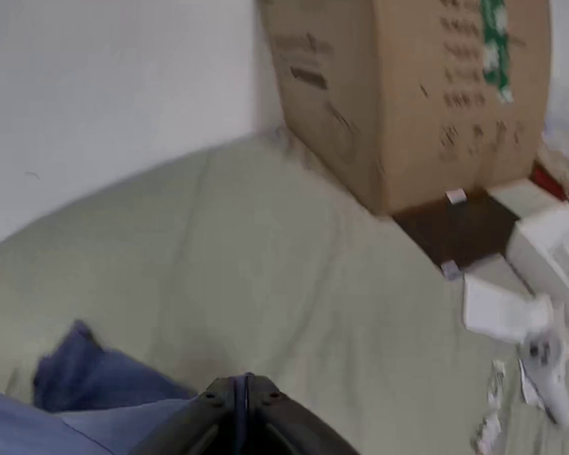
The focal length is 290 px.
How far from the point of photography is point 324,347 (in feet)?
1.119

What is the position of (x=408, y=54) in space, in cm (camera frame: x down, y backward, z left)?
(-25.4, -35.5, -18.9)

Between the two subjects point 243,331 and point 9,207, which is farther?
point 9,207

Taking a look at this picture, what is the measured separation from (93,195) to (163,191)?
0.329m

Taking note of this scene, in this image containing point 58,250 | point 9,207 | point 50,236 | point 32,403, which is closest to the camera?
point 32,403

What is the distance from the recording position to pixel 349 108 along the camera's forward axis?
0.501 meters

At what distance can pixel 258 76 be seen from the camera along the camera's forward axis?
34.35 inches

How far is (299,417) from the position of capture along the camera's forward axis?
2.84 inches

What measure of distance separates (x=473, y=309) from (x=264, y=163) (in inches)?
23.68

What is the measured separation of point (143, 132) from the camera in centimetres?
84.6

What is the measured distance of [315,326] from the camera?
1.203ft

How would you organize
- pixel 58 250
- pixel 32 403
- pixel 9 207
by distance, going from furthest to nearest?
pixel 9 207
pixel 58 250
pixel 32 403

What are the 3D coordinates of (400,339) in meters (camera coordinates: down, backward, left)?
(0.139, -0.336, -0.155)

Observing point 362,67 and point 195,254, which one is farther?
point 195,254

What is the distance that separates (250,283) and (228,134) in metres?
0.667

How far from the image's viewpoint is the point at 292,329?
1.203 ft

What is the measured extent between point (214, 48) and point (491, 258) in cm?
90.0

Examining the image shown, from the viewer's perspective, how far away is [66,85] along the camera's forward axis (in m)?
0.660

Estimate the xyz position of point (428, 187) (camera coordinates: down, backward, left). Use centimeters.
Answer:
(-8.1, -51.1, -27.6)

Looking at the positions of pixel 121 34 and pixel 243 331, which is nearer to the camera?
pixel 243 331

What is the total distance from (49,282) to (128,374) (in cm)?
39.4

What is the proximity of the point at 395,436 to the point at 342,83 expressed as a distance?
0.542 metres

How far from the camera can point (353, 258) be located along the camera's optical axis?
0.455m
